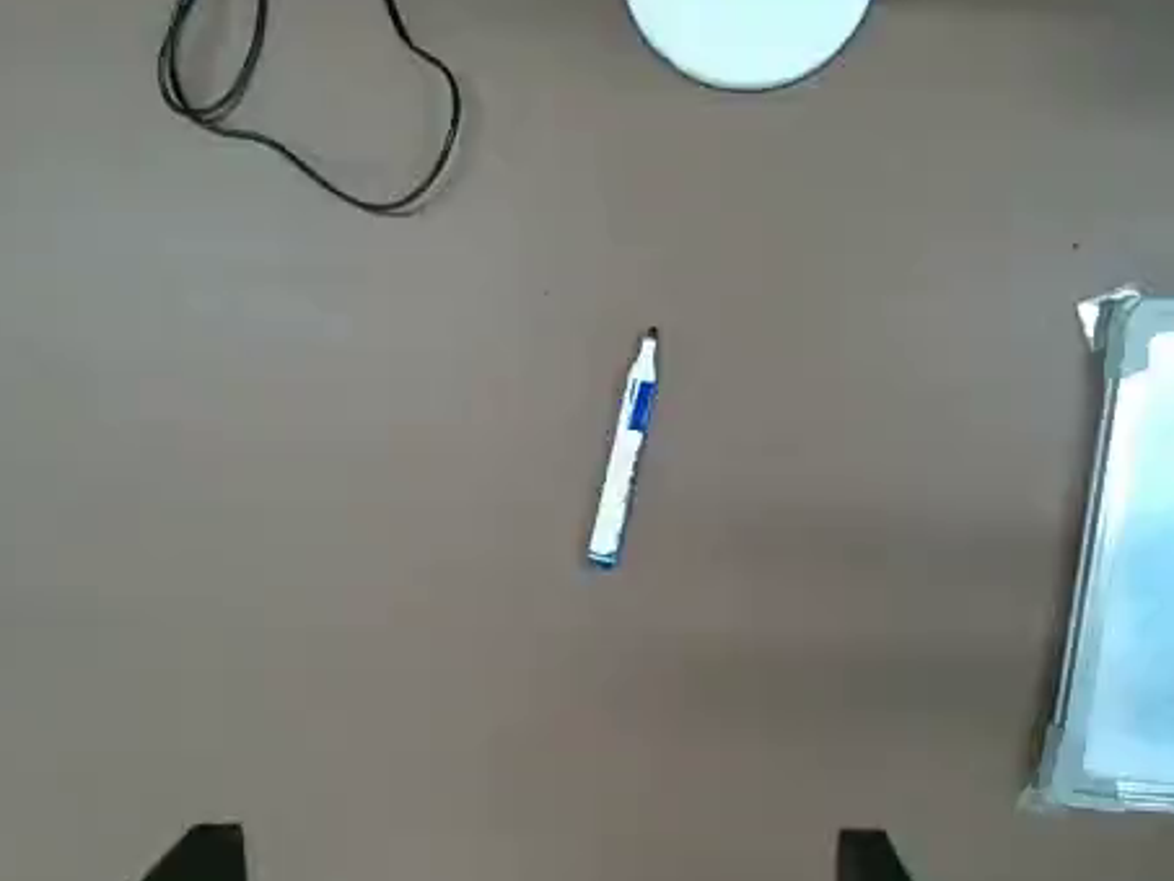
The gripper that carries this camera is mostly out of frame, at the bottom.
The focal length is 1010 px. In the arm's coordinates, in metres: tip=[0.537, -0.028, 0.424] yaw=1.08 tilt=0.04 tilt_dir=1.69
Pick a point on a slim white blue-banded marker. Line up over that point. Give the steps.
Slim white blue-banded marker: pixel (644, 374)
Spot straight below the gripper: (573, 530)
Error right in the picture ≈ 0.039 m
Error up in the picture ≈ 0.087 m
Picture right, in the arm's axes = (cos(yaw), sin(yaw)) = (cos(1.08), sin(1.08)) = (0.471, 0.882)
Picture up, in the arm's axes = (-sin(yaw), cos(yaw)) = (-0.882, 0.471)
Move = error right × picture right + error up × picture up = 0.039 × (0.471, 0.882) + 0.087 × (-0.882, 0.471) = (-0.058, 0.075) m
Target = tip + move = (0.537, -0.028) + (-0.058, 0.075) = (0.479, 0.047) m
Length of the move = √((-0.058)² + 0.075²) = 0.095 m
Lined up to begin with (within 0.02 m)? 0.095 ≥ 0.02, so no
